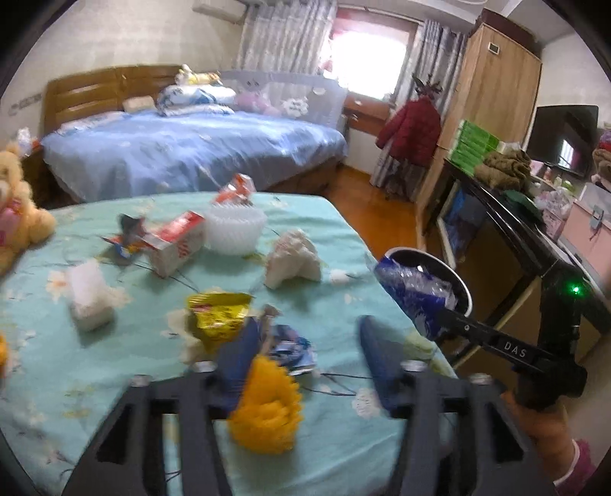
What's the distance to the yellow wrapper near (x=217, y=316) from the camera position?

19.2 cm

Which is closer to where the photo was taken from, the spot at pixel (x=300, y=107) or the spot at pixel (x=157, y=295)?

the spot at pixel (x=157, y=295)

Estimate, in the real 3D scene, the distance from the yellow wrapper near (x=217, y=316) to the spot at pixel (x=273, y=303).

9.6 cm

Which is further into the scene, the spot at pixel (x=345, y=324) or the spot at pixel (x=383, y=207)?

the spot at pixel (x=383, y=207)

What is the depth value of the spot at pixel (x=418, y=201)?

201.3 cm

